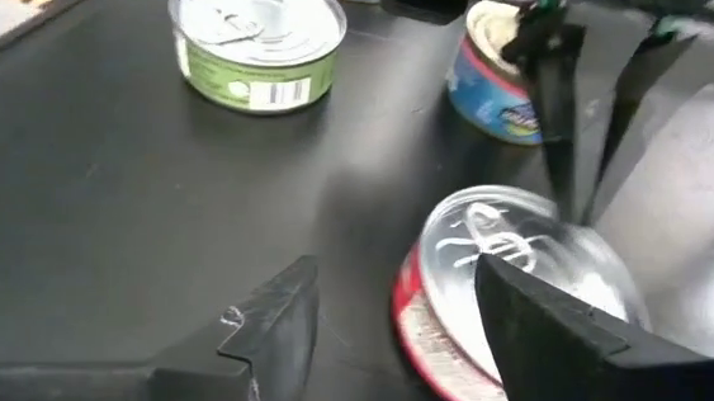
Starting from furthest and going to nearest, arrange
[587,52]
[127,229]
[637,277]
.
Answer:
[637,277] → [127,229] → [587,52]

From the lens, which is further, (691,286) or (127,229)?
(691,286)

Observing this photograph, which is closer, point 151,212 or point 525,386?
point 525,386

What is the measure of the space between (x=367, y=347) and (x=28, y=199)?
146mm

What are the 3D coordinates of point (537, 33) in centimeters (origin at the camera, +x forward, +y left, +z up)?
(15.3, -6.8, 6.3)

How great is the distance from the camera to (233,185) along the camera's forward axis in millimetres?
188

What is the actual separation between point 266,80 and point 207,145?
42mm

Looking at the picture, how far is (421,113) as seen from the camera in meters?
0.244

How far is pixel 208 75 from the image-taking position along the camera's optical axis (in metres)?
0.197

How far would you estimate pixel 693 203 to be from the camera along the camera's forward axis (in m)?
0.246

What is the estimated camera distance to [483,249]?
15.3 centimetres

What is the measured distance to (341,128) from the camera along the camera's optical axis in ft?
0.732

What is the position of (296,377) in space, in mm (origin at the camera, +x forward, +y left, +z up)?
(82, 12, -35)

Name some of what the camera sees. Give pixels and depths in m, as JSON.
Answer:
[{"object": "can", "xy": [453, 283], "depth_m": 0.142}]

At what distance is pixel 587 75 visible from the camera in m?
0.149

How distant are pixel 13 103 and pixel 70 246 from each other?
86 mm

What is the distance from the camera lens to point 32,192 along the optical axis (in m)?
0.168
